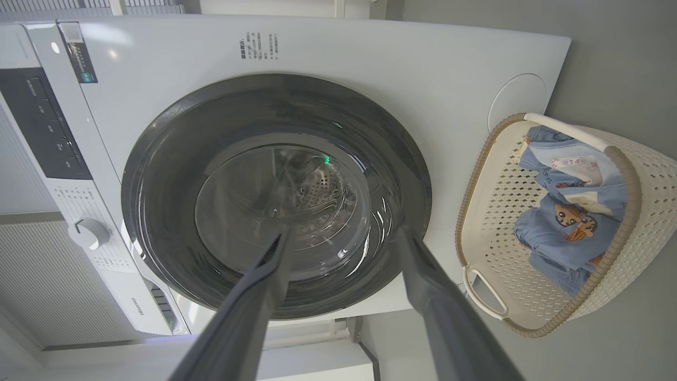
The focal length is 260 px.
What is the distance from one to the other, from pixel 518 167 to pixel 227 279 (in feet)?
1.761

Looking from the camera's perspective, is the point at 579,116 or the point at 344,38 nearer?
the point at 344,38

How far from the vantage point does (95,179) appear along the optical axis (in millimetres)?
357

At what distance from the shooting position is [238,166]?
1.320 feet

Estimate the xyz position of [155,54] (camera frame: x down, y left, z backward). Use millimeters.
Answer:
(-157, 212, -297)

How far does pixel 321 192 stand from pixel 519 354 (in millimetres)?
530

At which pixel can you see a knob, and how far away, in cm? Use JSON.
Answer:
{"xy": [89, 232], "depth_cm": 38.5}

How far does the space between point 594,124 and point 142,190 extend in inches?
24.75

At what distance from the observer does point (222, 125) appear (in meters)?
0.321

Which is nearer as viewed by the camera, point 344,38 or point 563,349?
point 344,38

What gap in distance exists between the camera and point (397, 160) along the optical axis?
1.215 ft

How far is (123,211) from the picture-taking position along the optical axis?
1.135ft

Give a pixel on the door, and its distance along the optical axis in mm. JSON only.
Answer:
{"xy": [159, 159], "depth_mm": 315}

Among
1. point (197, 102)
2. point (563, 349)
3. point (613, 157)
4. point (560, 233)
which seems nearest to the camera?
point (613, 157)

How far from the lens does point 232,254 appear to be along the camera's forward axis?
0.476 m

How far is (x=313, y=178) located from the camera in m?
0.463

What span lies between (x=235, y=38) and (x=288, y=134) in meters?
0.124

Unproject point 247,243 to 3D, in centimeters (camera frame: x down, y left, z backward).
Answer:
(10.2, 17.0, -49.1)

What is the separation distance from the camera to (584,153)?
0.924 ft
